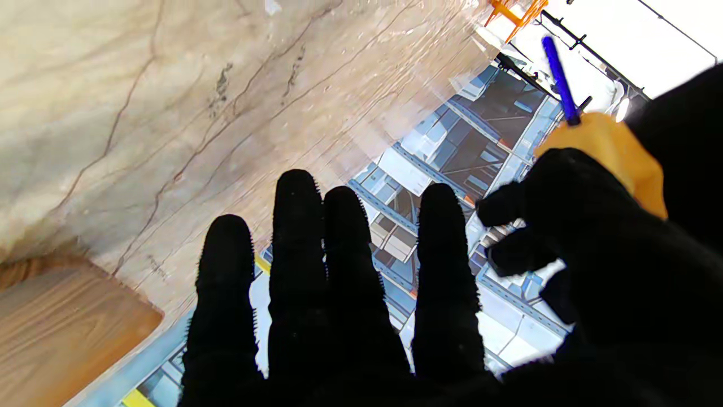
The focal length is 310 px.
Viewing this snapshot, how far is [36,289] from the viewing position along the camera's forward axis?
5.58 inches

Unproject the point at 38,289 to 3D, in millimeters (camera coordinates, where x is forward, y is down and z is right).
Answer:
(142, 41, -152)

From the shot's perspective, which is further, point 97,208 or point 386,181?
point 386,181

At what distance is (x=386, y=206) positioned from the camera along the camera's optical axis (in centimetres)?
57.6

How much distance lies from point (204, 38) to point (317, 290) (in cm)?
11.6

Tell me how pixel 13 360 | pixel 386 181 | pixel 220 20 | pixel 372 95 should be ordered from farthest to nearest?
1. pixel 386 181
2. pixel 372 95
3. pixel 13 360
4. pixel 220 20

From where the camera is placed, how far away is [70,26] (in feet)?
0.298

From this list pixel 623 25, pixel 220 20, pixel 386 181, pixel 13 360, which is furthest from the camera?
pixel 623 25

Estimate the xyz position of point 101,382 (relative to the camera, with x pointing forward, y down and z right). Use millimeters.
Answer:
(345, 204, -295)

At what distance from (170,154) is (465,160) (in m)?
0.628

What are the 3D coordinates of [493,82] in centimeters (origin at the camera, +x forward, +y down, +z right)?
(89.8, -35.2, 38.8)

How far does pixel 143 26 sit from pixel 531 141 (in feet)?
2.805

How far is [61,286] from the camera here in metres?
0.156

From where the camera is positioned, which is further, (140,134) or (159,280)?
(159,280)

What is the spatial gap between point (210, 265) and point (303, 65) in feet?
0.476

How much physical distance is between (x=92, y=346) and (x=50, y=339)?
0.194ft

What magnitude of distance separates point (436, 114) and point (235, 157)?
62.7 cm

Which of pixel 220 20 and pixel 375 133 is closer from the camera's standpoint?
pixel 220 20

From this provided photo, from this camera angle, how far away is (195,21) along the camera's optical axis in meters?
0.120

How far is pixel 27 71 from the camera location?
0.297ft

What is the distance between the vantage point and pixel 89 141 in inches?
4.83

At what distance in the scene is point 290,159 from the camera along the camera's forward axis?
292 mm

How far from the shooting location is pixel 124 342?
0.273 meters
